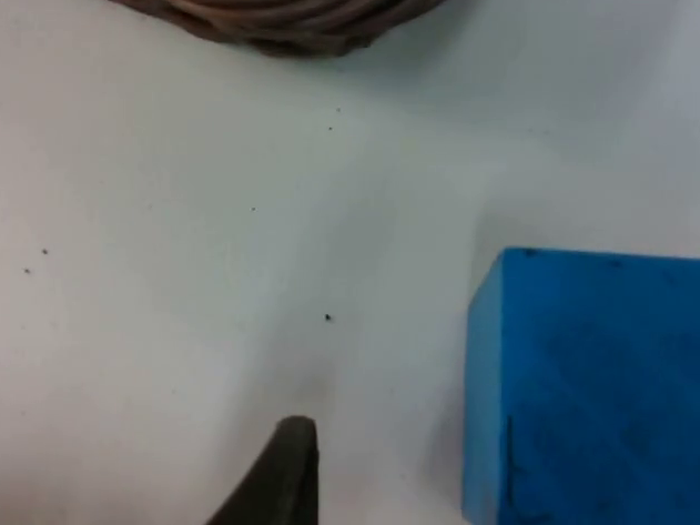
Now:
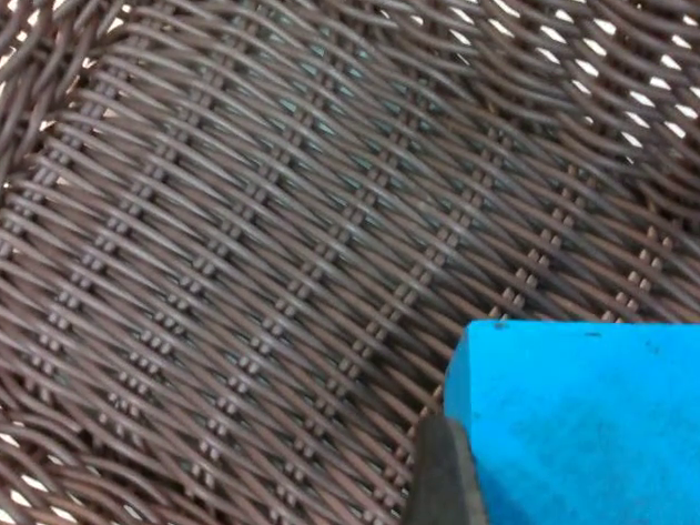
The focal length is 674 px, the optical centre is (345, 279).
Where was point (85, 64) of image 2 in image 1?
out of view
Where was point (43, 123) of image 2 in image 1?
out of view
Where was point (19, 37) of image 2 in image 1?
out of view
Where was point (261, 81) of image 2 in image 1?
out of view
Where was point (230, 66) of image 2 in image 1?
out of view
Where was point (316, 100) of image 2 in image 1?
out of view
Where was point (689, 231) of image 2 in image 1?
out of view
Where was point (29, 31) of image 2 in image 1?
out of view
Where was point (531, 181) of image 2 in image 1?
out of view
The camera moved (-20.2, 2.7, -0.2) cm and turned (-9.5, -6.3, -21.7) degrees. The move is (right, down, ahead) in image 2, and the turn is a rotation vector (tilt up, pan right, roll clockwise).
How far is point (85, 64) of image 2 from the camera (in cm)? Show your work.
Match in image 1: out of view, so can't triangulate
Depth by eye: about 17.8 cm
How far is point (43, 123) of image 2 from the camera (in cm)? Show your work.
Match in image 1: out of view, so can't triangulate
Depth by eye: about 17.5 cm
